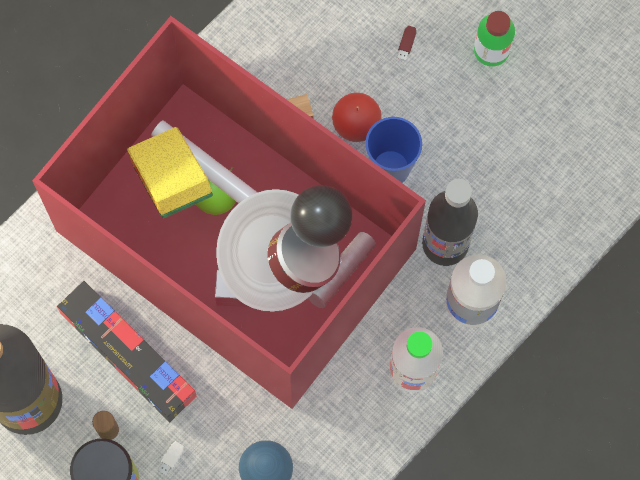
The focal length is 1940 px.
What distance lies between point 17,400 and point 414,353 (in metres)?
0.465

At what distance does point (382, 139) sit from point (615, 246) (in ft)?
2.777

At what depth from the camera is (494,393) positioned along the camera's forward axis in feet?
10.259

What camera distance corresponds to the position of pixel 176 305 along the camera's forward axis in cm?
233.4

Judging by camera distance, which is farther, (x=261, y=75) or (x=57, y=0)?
(x=57, y=0)

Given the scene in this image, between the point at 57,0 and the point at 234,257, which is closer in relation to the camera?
the point at 234,257

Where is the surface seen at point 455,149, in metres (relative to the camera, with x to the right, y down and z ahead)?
(0.175, -0.117, 2.510)

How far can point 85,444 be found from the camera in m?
2.297

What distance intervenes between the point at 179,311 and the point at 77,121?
3.156 ft

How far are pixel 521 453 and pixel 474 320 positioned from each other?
74.5 cm

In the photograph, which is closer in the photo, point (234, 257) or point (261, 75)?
point (234, 257)

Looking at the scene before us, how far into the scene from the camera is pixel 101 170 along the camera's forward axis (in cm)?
245.9

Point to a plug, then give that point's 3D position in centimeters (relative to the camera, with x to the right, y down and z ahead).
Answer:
(171,457), at (-18.3, 26.8, 239.2)

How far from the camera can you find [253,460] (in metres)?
2.338

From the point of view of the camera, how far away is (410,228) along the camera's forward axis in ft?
7.550

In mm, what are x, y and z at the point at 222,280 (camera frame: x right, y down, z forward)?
(-121, 50, 2413)

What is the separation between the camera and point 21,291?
2.457m

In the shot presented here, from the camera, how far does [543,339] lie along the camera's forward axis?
124.05 inches
